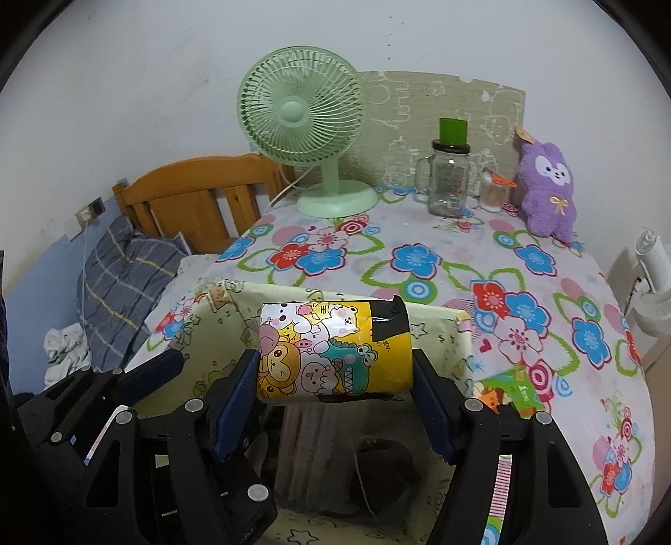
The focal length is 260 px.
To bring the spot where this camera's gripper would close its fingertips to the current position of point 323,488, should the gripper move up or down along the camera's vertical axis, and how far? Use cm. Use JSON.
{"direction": "down", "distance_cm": 8.5}

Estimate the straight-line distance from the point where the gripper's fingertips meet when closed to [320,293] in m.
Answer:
0.062

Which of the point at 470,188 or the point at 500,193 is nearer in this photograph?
the point at 500,193

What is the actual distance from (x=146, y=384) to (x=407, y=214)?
0.480 meters

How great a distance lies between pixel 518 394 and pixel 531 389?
0.017 meters

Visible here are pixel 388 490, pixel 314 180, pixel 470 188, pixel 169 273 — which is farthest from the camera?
pixel 169 273

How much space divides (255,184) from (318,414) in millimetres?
698

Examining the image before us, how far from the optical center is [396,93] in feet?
1.421

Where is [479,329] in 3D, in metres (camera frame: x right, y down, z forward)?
(0.164, 0.047, 0.255)

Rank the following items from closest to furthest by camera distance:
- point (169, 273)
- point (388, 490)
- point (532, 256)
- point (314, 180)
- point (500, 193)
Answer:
point (388, 490), point (532, 256), point (500, 193), point (314, 180), point (169, 273)

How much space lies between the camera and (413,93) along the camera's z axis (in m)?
0.421

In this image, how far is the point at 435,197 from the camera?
0.434 meters

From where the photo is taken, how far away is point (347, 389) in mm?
104

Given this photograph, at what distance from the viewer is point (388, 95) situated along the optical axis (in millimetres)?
442

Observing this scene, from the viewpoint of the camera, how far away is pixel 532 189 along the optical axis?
37.3cm

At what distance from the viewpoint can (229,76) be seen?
18.63 inches

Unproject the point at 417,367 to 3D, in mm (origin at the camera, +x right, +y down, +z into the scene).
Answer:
(35, 34, 101)

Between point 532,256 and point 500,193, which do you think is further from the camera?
point 500,193

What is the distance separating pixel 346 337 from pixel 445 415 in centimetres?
5.7

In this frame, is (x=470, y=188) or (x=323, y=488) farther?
(x=470, y=188)

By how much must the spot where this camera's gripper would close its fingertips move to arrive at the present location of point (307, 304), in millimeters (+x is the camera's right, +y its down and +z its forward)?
(-14, -28, 1)

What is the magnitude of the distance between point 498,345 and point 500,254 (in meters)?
0.187

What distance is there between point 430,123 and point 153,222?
113.3 centimetres

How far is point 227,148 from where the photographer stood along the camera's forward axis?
0.630 m

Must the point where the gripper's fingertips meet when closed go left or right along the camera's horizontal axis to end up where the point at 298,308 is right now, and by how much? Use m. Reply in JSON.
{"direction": "left", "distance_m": 0.019}

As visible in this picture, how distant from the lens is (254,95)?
31.7 cm

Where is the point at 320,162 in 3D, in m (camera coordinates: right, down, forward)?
(-0.022, -0.217, 0.412)
